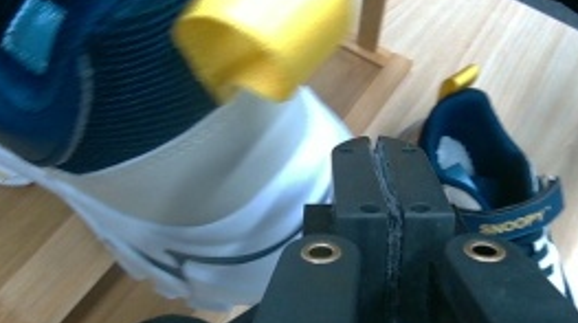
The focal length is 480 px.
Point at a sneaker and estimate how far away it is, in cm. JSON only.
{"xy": [506, 201], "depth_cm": 32.3}
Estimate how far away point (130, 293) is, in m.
0.344
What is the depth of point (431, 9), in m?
0.493
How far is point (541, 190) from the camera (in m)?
0.303
